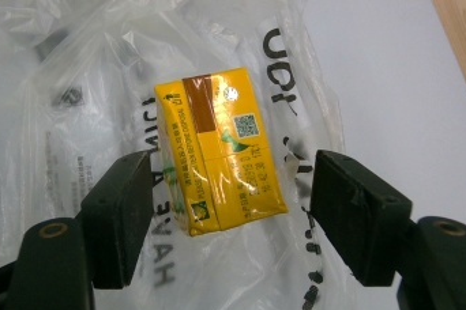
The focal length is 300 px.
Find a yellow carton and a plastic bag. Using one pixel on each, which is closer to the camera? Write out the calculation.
Yellow carton: pixel (215, 152), depth ≈ 11.6 cm
Plastic bag: pixel (38, 113), depth ≈ 20.4 cm
Comparison: 11.6 < 20.4
Closer to the camera: yellow carton
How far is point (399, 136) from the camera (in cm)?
26.1
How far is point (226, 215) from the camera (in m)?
0.113
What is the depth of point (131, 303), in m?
0.194
